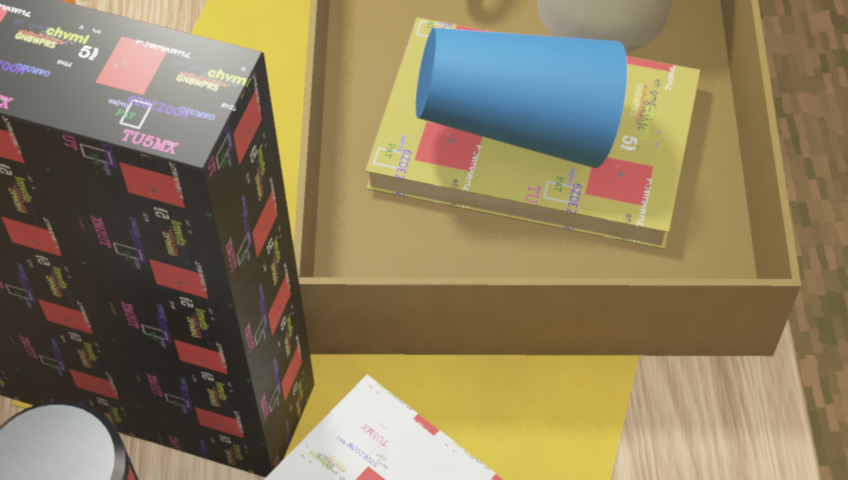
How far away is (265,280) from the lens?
2.169ft

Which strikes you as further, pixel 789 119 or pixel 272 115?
pixel 789 119

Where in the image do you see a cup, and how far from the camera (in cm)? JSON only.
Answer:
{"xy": [526, 90], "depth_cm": 80.2}

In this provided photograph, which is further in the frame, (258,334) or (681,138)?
(681,138)

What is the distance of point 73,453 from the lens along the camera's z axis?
657 mm

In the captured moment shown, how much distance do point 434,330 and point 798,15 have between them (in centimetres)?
113.8

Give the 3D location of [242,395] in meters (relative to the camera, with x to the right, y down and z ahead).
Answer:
(-0.086, 0.074, 0.701)

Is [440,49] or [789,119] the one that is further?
[789,119]

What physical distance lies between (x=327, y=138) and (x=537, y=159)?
13.0cm

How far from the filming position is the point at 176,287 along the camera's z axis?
0.63 meters

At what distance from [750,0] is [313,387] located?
33.7cm

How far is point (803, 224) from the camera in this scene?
162.9 cm

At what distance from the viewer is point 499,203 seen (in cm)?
85.8

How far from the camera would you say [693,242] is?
0.85 m

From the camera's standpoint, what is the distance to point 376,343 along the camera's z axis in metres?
0.81

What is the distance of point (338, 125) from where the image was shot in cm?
90.3

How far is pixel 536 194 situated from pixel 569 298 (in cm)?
10.2

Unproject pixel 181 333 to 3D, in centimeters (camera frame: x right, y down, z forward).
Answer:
(-10.9, 4.2, 66.6)
